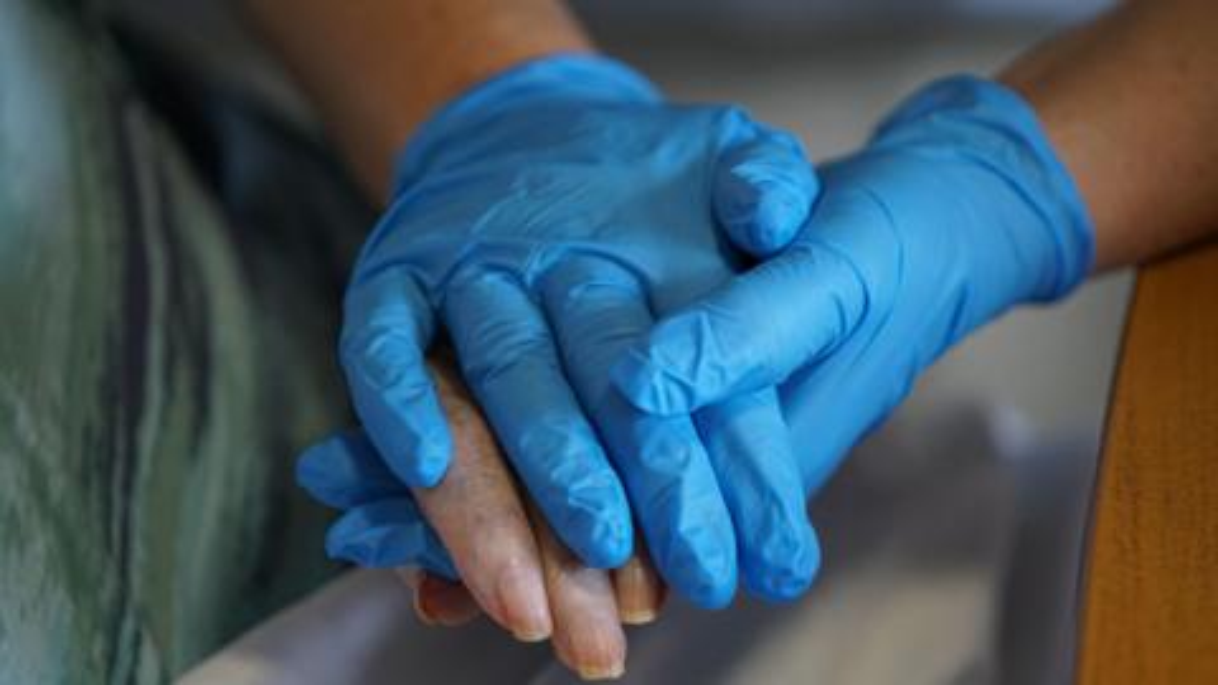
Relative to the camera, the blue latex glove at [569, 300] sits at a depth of 68.1 centimetres.
